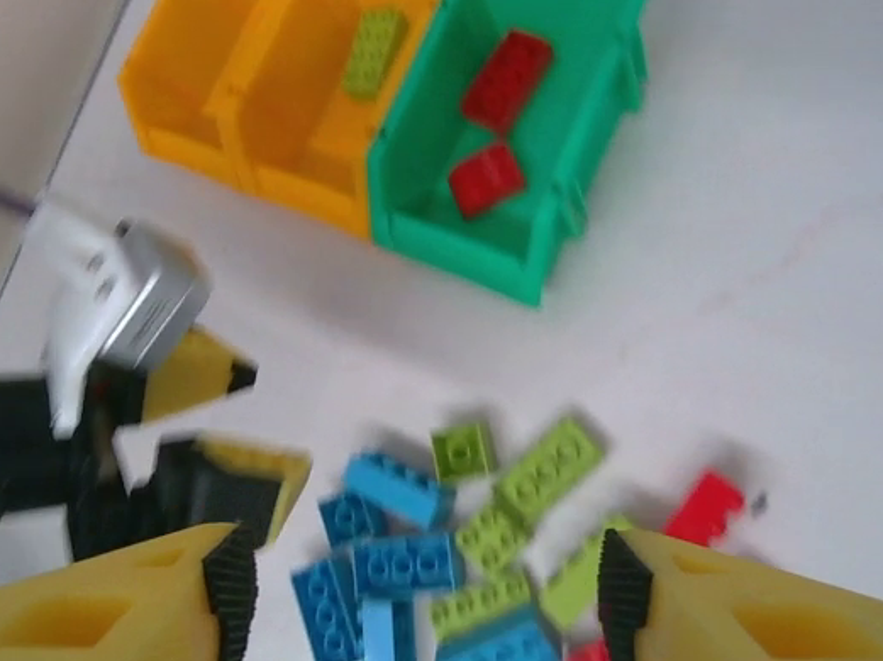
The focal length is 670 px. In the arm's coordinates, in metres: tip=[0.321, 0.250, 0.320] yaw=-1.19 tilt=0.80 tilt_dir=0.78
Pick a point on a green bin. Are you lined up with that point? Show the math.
Green bin: pixel (551, 248)
Where the gripper would land if lowered straight down: (630, 510)
Gap right in the image ≈ -0.028 m
Gap up in the image ≈ 0.140 m
Image right, in the arm's axes = (cos(yaw), sin(yaw)) = (cos(-1.19), sin(-1.19)) = (0.372, -0.928)
Image up, in the arm's axes = (-sin(yaw), cos(yaw)) = (0.928, 0.372)
Move = gap right × image right + gap up × image up = -0.028 × (0.372, -0.928) + 0.140 × (0.928, 0.372) = (0.120, 0.078) m
Target = tip + move = (0.321, 0.250) + (0.120, 0.078) = (0.441, 0.328) m
Distance to move = √(0.120² + 0.078²) = 0.143 m
Lined up (within 0.02 m)? 0.143 ≥ 0.02, so no
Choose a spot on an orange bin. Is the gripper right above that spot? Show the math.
Orange bin: pixel (278, 149)
Where the gripper would land if lowered straight down: (630, 510)
Gap right in the image ≈ -0.229 m
Gap up in the image ≈ 0.252 m
Image right, in the arm's axes = (cos(yaw), sin(yaw)) = (cos(-1.19), sin(-1.19)) = (0.372, -0.928)
Image up, in the arm's axes = (-sin(yaw), cos(yaw)) = (0.928, 0.372)
Move = gap right × image right + gap up × image up = -0.229 × (0.372, -0.928) + 0.252 × (0.928, 0.372) = (0.149, 0.306) m
Target = tip + move = (0.321, 0.250) + (0.149, 0.306) = (0.470, 0.556) m
Distance to move = √(0.149² + 0.306²) = 0.340 m
Lined up (within 0.02 m)? 0.340 ≥ 0.02, so no
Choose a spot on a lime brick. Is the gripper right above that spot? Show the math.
Lime brick: pixel (375, 51)
Where the gripper would land if lowered straight down: (630, 510)
Gap right in the image ≈ -0.152 m
Gap up in the image ≈ 0.316 m
Image right, in the arm's axes = (cos(yaw), sin(yaw)) = (cos(-1.19), sin(-1.19)) = (0.372, -0.928)
Image up, in the arm's axes = (-sin(yaw), cos(yaw)) = (0.928, 0.372)
Move = gap right × image right + gap up × image up = -0.152 × (0.372, -0.928) + 0.316 × (0.928, 0.372) = (0.237, 0.259) m
Target = tip + move = (0.321, 0.250) + (0.237, 0.259) = (0.558, 0.509) m
Distance to move = √(0.237² + 0.259²) = 0.351 m
Lined up (within 0.02 m)? 0.351 ≥ 0.02, so no
